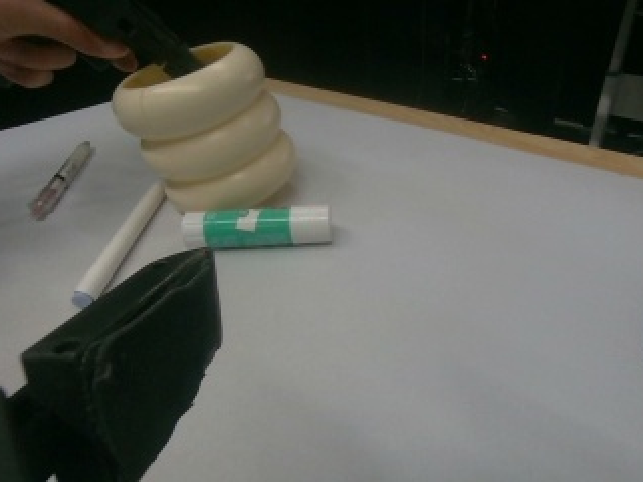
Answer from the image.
camera range to the pen near column 43, row 205 (metres):
0.337
the green glue stick measured length (metres):
0.094
width (the green glue stick) (metres):
0.024
sensor-to-green glue stick distance (metres):
0.285
